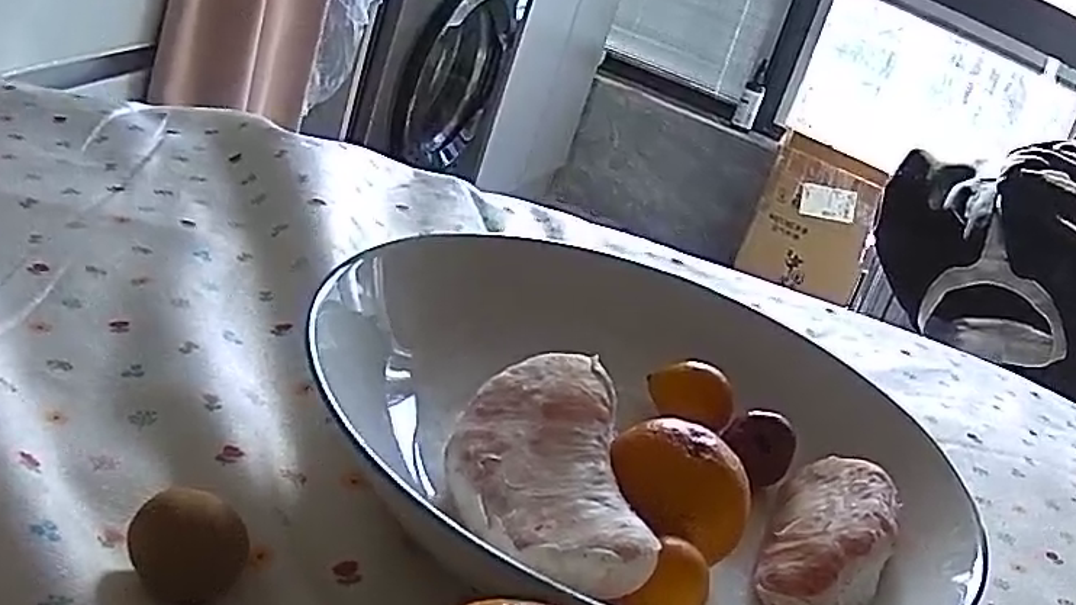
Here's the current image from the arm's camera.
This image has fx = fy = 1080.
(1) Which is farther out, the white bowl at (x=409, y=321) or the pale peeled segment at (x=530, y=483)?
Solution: The white bowl
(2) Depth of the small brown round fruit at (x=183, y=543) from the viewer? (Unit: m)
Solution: Approximately 0.227 m
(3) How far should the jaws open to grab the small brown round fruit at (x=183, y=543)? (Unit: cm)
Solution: Approximately 2.7 cm
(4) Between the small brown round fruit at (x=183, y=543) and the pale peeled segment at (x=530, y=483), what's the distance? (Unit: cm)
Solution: Approximately 8.8 cm
